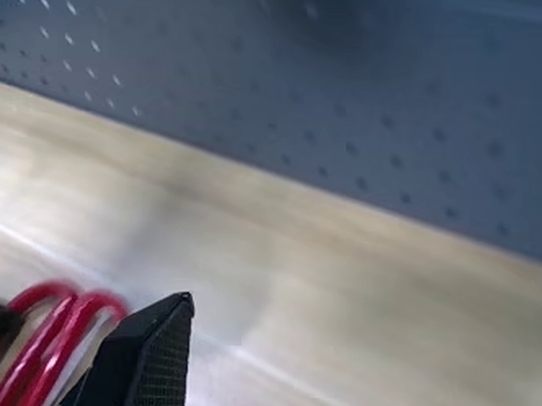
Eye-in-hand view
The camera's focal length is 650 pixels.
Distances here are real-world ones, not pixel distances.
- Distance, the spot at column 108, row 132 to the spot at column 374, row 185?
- around 8.2 inches
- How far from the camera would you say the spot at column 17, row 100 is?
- around 19.6 inches
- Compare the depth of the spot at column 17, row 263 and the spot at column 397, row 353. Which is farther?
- the spot at column 17, row 263
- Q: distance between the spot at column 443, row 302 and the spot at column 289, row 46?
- around 5.1 inches
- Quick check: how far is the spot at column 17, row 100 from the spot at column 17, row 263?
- around 6.7 inches
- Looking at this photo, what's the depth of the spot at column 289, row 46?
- around 10.6 inches
